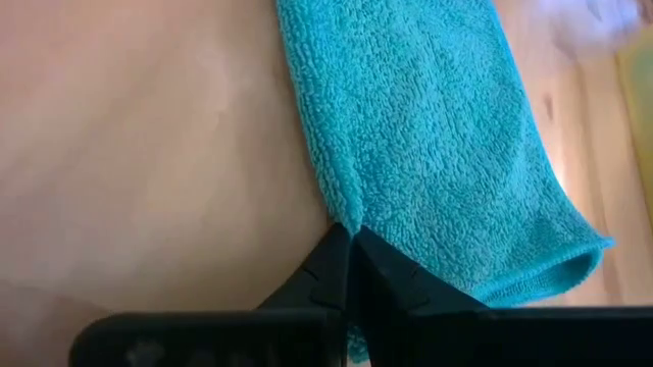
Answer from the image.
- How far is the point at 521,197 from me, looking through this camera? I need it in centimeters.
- Looks like 13 cm.
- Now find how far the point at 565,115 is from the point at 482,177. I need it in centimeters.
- It's about 8 cm.
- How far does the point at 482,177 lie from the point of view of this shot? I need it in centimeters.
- I'd say 12 cm.
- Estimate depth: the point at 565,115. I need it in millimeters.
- The point at 565,115 sits about 163 mm away.
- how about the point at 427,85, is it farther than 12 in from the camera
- No.
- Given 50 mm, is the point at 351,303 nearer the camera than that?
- No.
